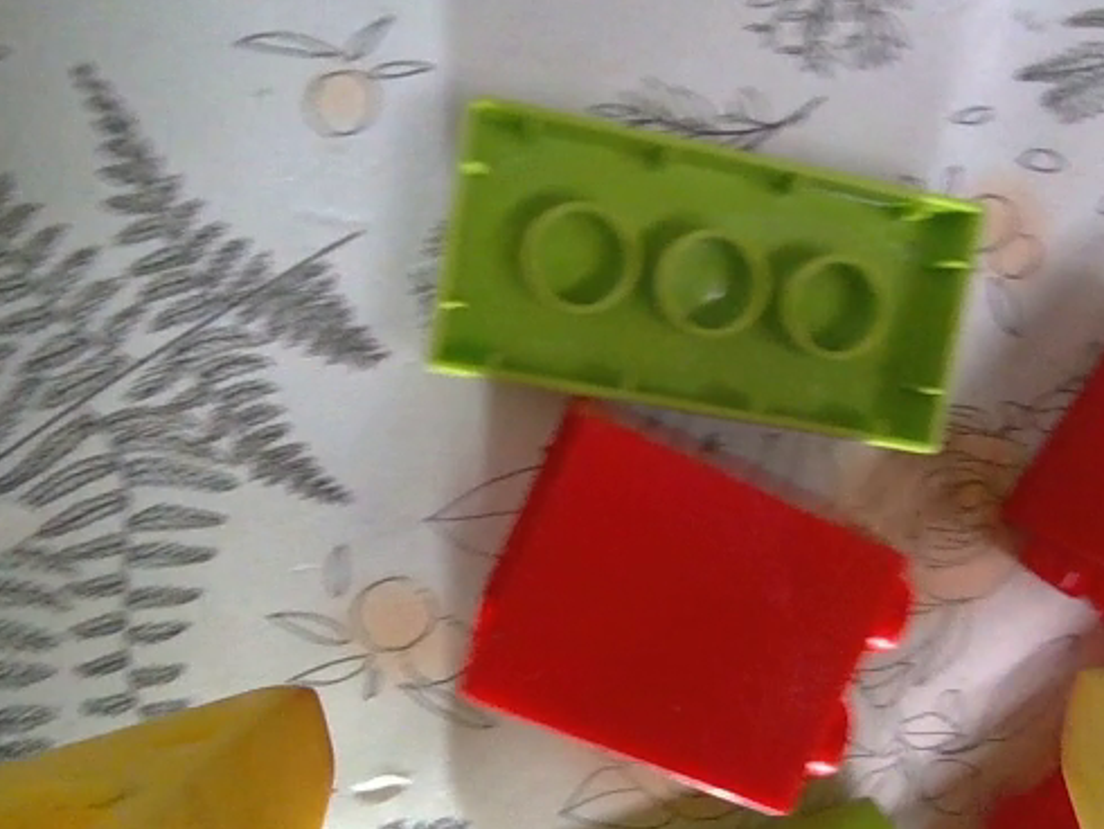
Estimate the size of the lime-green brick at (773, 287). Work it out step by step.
Physical span: about 6.3 cm
Opposite edges: (452, 232), (958, 319)
Apparent span = sqrt((958 - 452)^2 + (319 - 232)^2) = 513 px
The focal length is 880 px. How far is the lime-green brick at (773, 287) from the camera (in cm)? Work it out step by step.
Distance = focal length * physical span / apparent span = 880 * 6.3 / 513 = 10.8 cm
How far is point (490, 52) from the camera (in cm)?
11.1
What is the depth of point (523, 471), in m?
0.12
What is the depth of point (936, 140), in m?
0.12
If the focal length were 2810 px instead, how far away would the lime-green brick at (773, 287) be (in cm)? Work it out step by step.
Distance = focal length * physical span / apparent span = 2810 * 6.3 / 513 = 34.5 cm
